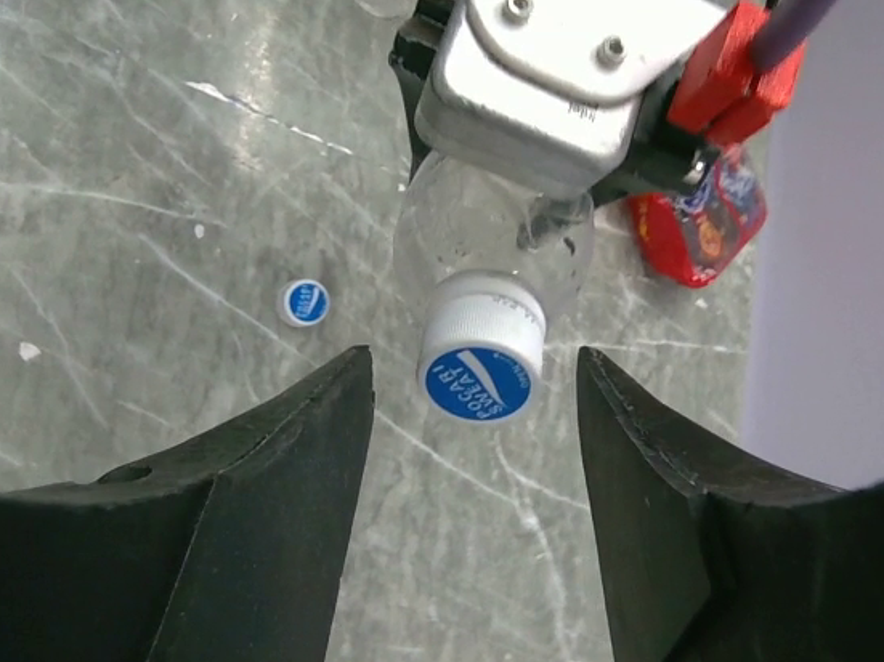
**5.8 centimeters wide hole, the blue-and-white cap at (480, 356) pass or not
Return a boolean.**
true

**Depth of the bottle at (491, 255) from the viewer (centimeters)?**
around 16.0 centimeters

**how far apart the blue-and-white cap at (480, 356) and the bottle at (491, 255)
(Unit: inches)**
around 1.2 inches

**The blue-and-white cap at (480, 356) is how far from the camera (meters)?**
around 0.142 meters

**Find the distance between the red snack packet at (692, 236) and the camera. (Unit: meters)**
around 0.553 meters

